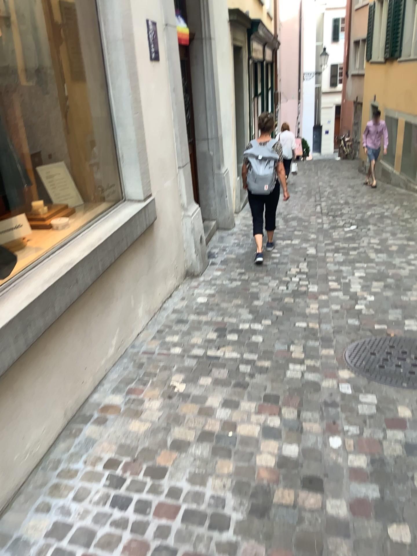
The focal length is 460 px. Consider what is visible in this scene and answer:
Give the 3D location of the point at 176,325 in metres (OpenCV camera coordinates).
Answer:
(-0.23, 0.40, 3.39)

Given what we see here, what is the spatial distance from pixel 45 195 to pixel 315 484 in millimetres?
2554

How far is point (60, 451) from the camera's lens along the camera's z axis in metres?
2.10

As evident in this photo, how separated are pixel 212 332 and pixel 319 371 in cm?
83

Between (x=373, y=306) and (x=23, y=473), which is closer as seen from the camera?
(x=23, y=473)

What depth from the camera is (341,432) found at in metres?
2.24

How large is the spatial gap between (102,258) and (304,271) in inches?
94.2

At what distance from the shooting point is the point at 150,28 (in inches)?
136

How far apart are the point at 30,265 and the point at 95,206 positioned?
3.85 ft

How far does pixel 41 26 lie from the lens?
2.81 m

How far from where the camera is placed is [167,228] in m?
4.03

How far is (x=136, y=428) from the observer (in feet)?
7.42

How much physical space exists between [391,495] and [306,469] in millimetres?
348

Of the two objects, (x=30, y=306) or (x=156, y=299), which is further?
(x=156, y=299)

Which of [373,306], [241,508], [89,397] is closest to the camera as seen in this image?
[241,508]

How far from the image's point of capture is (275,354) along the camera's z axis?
298cm

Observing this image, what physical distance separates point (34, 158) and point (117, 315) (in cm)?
140

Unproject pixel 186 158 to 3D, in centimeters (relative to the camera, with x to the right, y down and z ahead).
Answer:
(-22, -118, 479)

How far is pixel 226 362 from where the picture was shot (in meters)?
2.88

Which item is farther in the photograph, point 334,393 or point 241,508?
point 334,393

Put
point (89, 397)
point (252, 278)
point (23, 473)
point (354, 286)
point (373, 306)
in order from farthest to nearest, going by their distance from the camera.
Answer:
point (252, 278) → point (354, 286) → point (373, 306) → point (89, 397) → point (23, 473)

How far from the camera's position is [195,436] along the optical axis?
221 cm

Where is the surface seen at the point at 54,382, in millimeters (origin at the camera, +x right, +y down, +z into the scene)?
(-744, 536, 2236)
